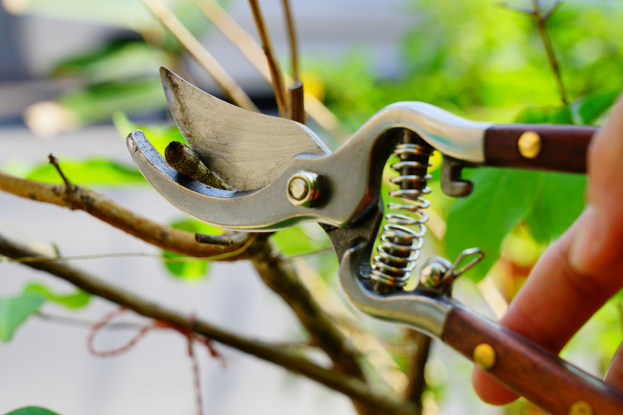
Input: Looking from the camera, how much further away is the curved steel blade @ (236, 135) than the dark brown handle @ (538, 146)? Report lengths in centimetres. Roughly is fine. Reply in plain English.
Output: Along the optical axis, the curved steel blade @ (236, 135) is offset behind the dark brown handle @ (538, 146) by 4cm.
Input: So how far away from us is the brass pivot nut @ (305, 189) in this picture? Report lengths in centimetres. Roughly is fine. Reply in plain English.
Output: The z-distance from the camera to the brass pivot nut @ (305, 189) is 19cm.
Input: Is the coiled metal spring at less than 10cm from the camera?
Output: Nope.
